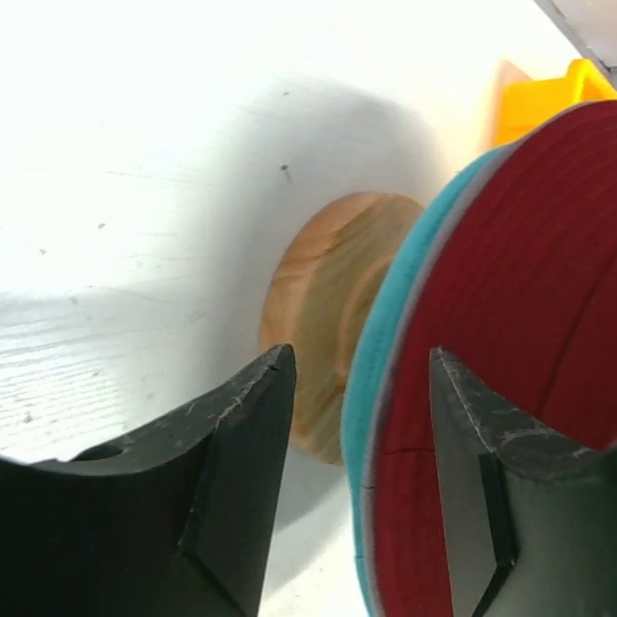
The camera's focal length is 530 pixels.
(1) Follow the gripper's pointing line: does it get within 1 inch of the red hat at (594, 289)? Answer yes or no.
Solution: no
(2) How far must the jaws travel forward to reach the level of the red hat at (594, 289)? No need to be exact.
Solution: 4 centimetres
